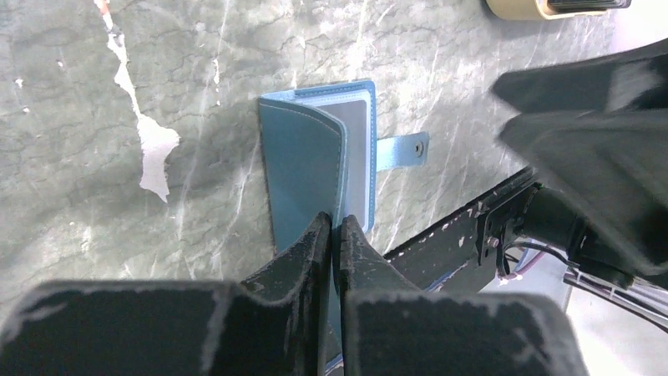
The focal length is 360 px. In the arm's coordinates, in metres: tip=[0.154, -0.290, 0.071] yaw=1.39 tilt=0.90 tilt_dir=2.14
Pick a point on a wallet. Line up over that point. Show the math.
Wallet: at (326, 154)
Spot straight below the gripper: (293, 197)
Gap right in the image ≈ 0.001 m
Gap up in the image ≈ 0.026 m
Image right, in the arm's axes = (cos(yaw), sin(yaw)) = (cos(1.39), sin(1.39)) = (0.180, 0.984)
Image up, in the arm's axes = (-sin(yaw), cos(yaw)) = (-0.984, 0.180)
Move = gap right * image right + gap up * image up = 0.001 * (0.180, 0.984) + 0.026 * (-0.984, 0.180) = (-0.025, 0.006) m
Target = tip + move = (0.154, -0.290) + (-0.025, 0.006) = (0.129, -0.284) m
Distance to move = sqrt((-0.025)^2 + 0.006^2) = 0.026 m
Lined up before the move (within 0.02 m)? 0.026 >= 0.02, so no
